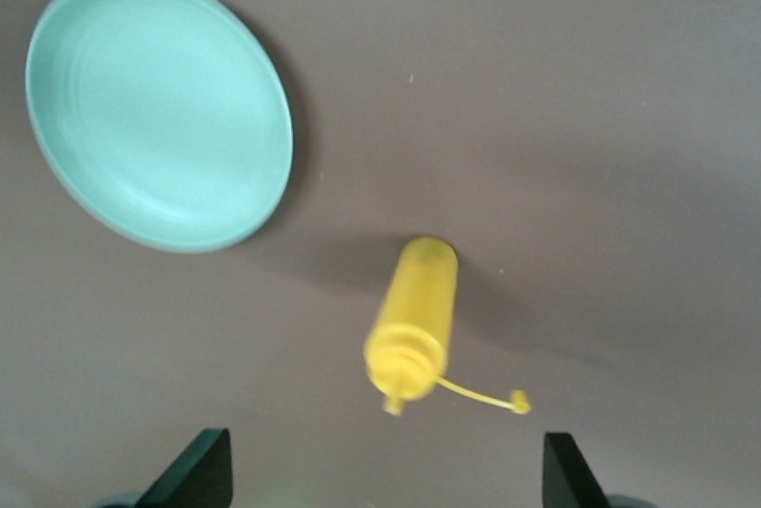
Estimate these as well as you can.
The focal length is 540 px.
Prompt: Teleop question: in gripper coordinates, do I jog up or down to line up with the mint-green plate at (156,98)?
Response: The gripper should go up.

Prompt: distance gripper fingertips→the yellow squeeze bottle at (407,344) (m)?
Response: I'd put it at 0.14 meters.

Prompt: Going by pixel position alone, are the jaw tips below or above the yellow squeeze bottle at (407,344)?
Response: The jaw tips appear below the yellow squeeze bottle at (407,344) in the photo.

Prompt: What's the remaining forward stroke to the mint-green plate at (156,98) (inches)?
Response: Around 10 inches forward.

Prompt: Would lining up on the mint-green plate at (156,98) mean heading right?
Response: Nope.

